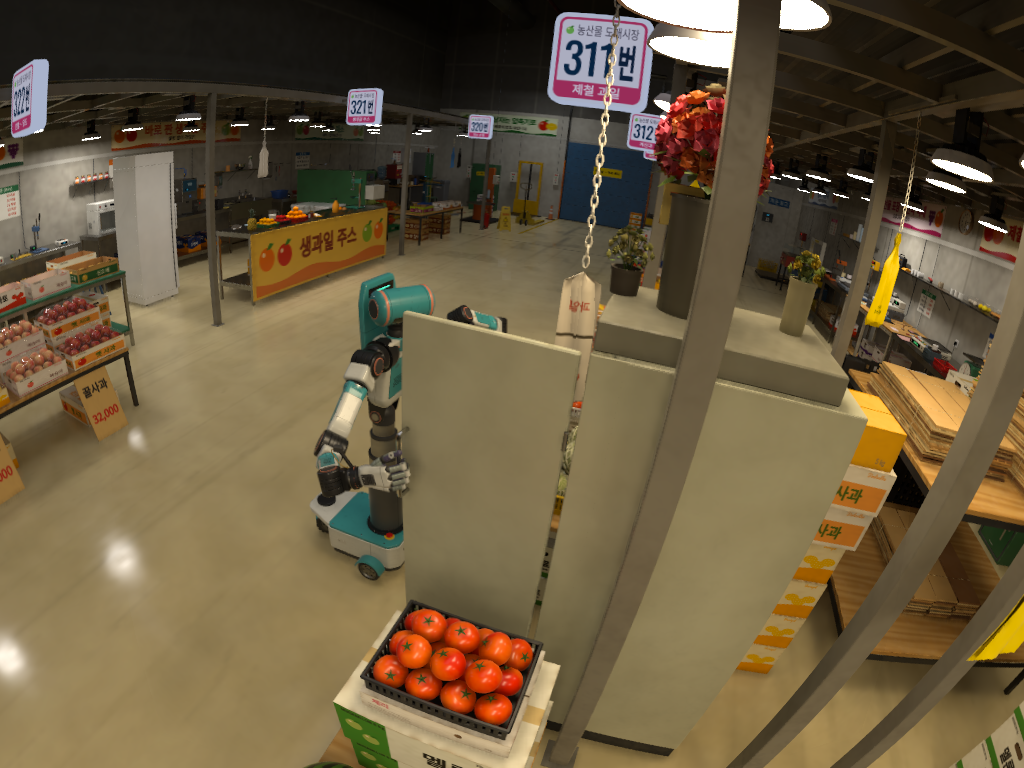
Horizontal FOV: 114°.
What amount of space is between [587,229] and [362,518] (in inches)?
533.43

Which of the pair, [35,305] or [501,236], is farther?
[501,236]

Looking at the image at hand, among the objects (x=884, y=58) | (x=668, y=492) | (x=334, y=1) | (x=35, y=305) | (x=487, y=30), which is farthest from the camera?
(x=487, y=30)

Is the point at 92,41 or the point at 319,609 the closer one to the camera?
the point at 319,609

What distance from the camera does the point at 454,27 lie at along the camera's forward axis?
1453.7 centimetres

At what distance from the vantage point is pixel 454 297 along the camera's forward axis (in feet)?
21.93

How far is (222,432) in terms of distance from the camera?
10.665 ft

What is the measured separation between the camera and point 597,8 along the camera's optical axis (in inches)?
514.24

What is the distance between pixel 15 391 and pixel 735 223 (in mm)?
4031

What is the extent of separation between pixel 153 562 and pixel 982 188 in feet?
20.86

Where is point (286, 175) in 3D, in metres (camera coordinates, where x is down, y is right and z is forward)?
(-4.587, -4.961, 9.977)

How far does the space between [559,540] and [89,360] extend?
3600 mm

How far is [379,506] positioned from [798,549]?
69.10 inches

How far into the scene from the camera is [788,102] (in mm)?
2675

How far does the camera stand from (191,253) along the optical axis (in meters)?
7.38

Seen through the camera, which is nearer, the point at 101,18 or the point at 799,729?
the point at 799,729

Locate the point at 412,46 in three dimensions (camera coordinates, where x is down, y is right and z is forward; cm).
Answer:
(-1014.9, -299.2, 1303.2)

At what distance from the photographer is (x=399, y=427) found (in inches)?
142.36

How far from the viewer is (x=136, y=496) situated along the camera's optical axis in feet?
8.17

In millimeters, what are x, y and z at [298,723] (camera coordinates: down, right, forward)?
(1289, -810, 1547)

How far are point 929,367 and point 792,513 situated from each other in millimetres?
4378

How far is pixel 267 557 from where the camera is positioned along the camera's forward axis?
7.586 feet

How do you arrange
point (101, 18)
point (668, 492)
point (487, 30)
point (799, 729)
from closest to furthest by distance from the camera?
point (668, 492) < point (799, 729) < point (101, 18) < point (487, 30)
